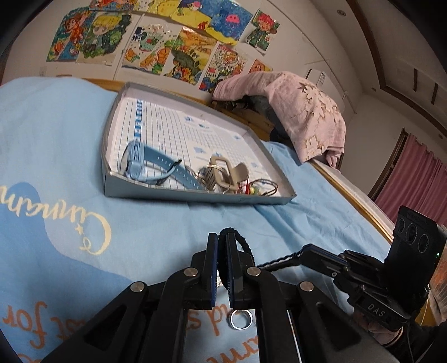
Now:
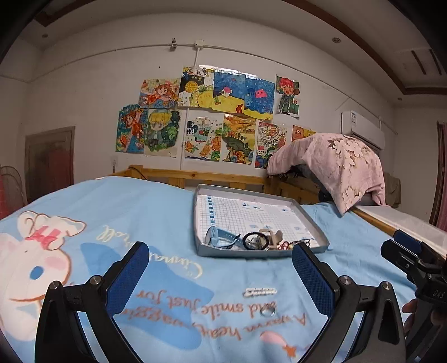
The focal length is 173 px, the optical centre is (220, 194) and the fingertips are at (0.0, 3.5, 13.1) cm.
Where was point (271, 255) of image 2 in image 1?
[228, 200]
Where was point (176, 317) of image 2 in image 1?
out of view
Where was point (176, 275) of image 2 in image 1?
[59, 252]
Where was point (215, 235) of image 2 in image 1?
[138, 156]
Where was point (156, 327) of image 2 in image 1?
out of view
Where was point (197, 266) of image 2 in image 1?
[102, 223]
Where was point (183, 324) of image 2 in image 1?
out of view
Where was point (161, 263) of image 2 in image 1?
[34, 220]
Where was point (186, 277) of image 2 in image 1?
[79, 254]
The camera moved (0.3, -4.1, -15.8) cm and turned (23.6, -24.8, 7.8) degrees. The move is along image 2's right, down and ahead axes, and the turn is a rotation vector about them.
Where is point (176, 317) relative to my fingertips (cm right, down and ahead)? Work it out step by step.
In image 1: out of view, so can't triangulate
Depth by eye ≈ 16.6 cm
Right of the camera ≈ -5.5 cm
Down from the camera ≈ 14.9 cm
Offset = (right, down, depth) - fingertips = (-5.5, 14.9, 16.6) - (0.0, 3.5, 13.1) = (-5.5, 11.4, 3.5) cm
Is that point where the fingertips would close? no
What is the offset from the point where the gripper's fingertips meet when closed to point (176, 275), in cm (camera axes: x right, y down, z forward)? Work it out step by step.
In image 1: (59, 252)
Lens distortion: noticeable, but triangulation still works here
Without the rotation = (59, 252) rotated by (-23.6, 24.8, -7.8) degrees = (155, 337)
Parallax in y = 337 - 275 = 62 px
Pixels from centre = 337 - 194 = 143 px
Depth = (focal length · move down - pixels from centre · move ahead) / parallax = (173 · (-4.1) - 143 · (-15.8)) / 62 = (-709.3 - (-2259.4)) / 62 = 1550.1 / 62 = 25.0 cm
Right of the camera ≈ -7.2 cm
Down from the camera ≈ 13.0 cm
Offset = (right, down, depth) - fingertips = (-7.2, 13.0, 25.0) - (0.0, 3.5, 13.1) = (-7.2, 9.5, 11.9) cm
Is that point where the fingertips would close? no
